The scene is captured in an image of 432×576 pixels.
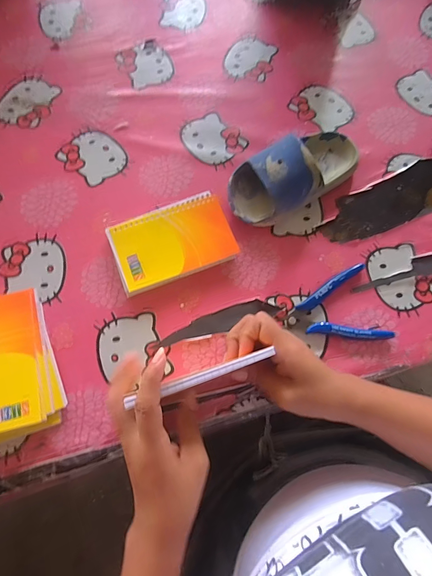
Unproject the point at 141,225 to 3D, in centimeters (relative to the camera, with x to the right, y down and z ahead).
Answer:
(-8.6, -7.1, 37.7)

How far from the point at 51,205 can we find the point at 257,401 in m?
0.33

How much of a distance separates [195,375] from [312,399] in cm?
10.6

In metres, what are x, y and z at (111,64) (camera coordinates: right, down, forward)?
(-0.150, -0.322, 0.469)

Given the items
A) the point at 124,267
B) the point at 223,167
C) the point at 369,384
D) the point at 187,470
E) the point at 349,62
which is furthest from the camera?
the point at 349,62

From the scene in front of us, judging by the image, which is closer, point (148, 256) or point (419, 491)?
point (419, 491)

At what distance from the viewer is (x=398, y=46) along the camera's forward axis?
0.50 m

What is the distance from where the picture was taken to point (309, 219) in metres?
0.41

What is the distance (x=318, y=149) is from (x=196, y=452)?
377 millimetres

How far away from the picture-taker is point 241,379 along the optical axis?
309mm

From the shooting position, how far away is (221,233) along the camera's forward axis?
38.0 cm

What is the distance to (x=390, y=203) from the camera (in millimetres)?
414

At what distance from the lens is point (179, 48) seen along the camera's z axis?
1.579 ft

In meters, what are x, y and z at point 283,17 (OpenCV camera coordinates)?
(0.105, -0.420, 0.505)

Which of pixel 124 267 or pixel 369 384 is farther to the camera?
pixel 124 267

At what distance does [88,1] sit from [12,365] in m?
0.55

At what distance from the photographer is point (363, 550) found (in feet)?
0.64

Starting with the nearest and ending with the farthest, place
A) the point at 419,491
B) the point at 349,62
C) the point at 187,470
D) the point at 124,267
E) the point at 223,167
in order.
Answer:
the point at 419,491
the point at 187,470
the point at 124,267
the point at 223,167
the point at 349,62

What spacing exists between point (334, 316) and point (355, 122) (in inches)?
11.08

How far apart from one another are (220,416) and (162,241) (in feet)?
0.65

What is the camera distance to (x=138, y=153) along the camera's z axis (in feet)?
1.41

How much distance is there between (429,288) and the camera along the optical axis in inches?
15.09

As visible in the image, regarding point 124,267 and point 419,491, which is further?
point 124,267
